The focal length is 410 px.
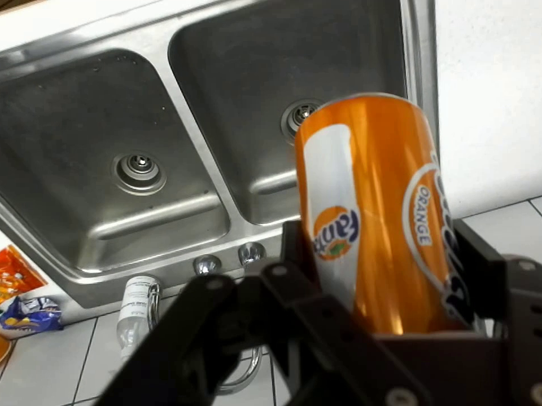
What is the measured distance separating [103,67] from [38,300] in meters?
0.52

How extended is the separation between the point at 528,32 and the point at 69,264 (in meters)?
0.96

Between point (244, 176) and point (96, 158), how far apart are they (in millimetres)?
306

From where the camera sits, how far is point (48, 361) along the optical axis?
942 millimetres

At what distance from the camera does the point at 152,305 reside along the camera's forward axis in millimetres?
871

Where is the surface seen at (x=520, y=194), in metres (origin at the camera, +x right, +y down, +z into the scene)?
(0.547, -0.019, 0.868)

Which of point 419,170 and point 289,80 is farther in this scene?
point 289,80

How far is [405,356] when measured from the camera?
3.48 inches

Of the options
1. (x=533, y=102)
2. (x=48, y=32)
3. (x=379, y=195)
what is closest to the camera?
(x=379, y=195)

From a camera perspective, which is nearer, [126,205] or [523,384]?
[523,384]

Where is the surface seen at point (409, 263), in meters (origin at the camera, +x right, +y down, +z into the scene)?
(0.044, 0.019, 0.127)

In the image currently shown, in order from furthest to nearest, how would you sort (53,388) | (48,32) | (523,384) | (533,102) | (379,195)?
1. (53,388)
2. (533,102)
3. (48,32)
4. (379,195)
5. (523,384)

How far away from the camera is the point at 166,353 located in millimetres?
92

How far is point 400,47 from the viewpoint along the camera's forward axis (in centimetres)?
65.0

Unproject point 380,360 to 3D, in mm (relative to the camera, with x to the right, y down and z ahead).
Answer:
(21, 30, 78)

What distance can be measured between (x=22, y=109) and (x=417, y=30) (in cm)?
70.9

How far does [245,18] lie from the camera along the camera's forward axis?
711 mm

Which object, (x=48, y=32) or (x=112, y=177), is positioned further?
(x=112, y=177)

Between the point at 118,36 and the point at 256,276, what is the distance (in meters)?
0.58

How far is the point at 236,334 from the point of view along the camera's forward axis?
0.12 m

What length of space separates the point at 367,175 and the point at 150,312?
80.9 centimetres

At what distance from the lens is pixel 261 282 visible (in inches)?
4.79

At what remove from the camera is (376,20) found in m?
0.70
